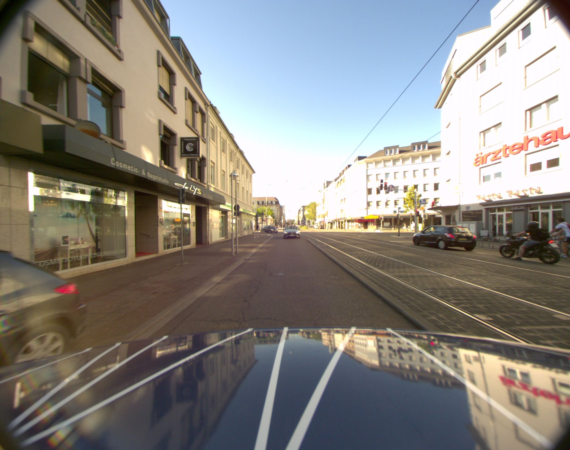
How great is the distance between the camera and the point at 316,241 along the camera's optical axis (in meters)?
18.4

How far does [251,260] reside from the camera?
995 cm

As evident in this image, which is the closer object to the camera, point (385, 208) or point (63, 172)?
point (63, 172)

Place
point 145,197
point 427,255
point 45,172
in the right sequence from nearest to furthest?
point 45,172, point 145,197, point 427,255

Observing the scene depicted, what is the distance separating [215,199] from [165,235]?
12.4 feet

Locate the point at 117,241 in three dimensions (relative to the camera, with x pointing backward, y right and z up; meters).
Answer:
(-7.82, -6.59, -0.57)

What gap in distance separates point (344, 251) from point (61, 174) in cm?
1187

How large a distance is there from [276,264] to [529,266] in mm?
10214

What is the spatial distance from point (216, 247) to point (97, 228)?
7.36 metres

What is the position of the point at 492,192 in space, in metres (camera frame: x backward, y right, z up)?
(-16.43, 16.93, 2.88)

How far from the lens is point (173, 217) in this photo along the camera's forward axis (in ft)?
39.7

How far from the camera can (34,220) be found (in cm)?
545

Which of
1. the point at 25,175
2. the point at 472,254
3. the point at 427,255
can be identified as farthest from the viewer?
the point at 472,254

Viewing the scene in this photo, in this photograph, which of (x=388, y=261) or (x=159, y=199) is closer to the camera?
(x=388, y=261)

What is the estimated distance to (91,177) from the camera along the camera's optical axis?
6.30m

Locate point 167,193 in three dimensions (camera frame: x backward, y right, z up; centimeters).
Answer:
(-940, -558, 156)

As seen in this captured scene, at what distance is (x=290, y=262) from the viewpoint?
9080mm

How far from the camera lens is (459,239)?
1118cm

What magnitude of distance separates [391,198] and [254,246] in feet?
128

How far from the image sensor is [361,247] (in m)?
13.3

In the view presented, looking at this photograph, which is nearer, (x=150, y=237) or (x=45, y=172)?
(x=45, y=172)

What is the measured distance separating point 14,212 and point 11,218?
0.54 feet

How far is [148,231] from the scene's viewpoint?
967 cm
